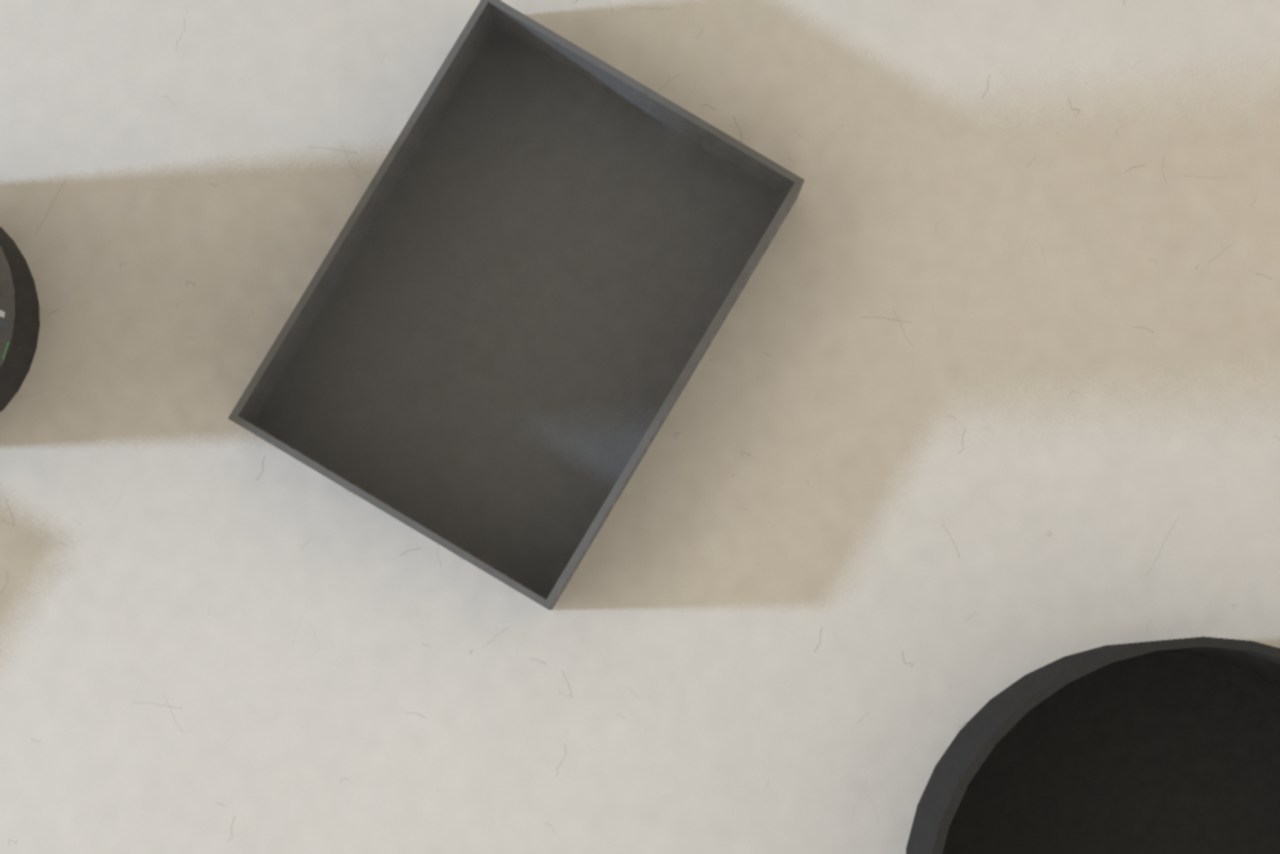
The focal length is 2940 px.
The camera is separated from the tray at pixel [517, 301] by 98.4 cm.
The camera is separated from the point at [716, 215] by 98.6 cm.
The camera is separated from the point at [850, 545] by 98.2 cm.
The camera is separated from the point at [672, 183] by 98.7 cm.
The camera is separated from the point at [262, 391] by 96.2 cm.
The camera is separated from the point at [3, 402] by 97.7 cm.
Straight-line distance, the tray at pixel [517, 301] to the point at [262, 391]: 9.1 cm.
